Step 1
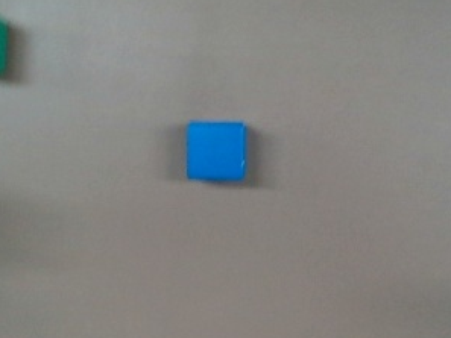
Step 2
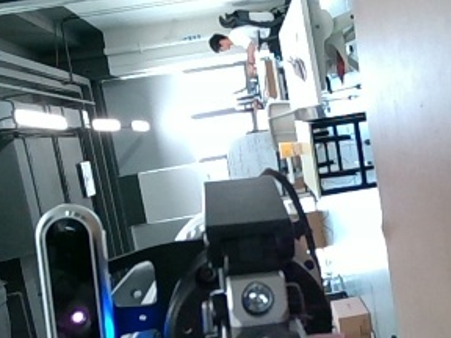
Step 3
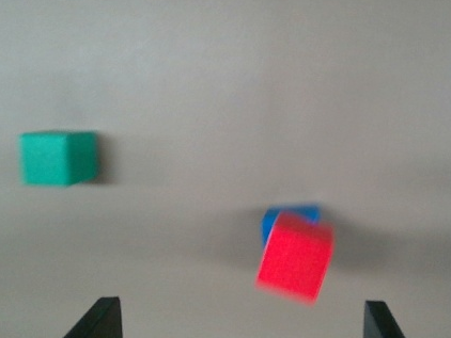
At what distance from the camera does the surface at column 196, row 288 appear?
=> Around 447 mm
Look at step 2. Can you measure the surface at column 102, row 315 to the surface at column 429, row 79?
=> Around 743 mm
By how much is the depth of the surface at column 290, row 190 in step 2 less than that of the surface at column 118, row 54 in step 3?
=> 180 mm
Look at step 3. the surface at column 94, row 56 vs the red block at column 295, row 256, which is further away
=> The surface at column 94, row 56
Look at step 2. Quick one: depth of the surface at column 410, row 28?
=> Around 960 mm
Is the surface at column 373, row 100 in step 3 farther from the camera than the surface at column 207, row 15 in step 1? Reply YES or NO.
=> NO
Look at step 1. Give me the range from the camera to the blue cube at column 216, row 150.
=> Around 520 mm
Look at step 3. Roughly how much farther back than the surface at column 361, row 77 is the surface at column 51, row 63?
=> Around 74 mm
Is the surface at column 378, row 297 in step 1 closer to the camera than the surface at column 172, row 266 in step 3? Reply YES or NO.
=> NO
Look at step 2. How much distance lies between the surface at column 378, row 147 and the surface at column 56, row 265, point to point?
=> Around 1113 mm
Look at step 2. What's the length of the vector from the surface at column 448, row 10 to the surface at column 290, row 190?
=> Around 630 mm
